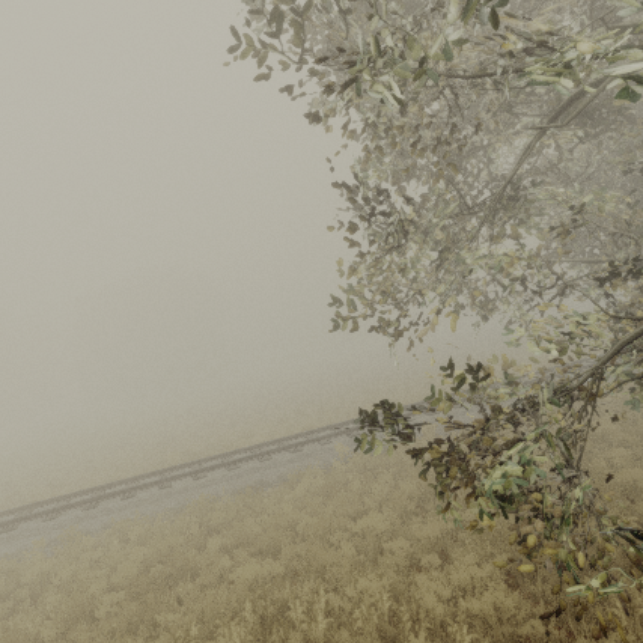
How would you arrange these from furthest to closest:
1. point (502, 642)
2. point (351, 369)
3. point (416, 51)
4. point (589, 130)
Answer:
point (351, 369)
point (589, 130)
point (502, 642)
point (416, 51)

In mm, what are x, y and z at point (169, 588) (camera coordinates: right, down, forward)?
(-3098, 5296, 10274)

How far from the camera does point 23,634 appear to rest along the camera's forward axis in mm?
8862

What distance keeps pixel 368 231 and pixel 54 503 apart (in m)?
14.1

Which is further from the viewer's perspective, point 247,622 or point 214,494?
point 214,494

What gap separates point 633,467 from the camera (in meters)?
10.6

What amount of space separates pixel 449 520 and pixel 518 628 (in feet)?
11.8

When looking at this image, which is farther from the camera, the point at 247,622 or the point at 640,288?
the point at 640,288

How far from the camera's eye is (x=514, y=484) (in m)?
4.87

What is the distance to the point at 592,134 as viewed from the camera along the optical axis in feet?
32.0

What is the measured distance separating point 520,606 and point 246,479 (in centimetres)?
959

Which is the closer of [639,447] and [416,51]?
[416,51]

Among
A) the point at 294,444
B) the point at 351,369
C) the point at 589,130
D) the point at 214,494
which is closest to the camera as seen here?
the point at 589,130

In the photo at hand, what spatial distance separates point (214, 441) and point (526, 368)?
61.7ft

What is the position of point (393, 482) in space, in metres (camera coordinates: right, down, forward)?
(1.83, 4.07, 13.05)

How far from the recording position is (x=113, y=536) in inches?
506

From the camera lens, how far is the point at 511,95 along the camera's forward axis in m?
7.65

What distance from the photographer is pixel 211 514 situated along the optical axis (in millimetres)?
13046
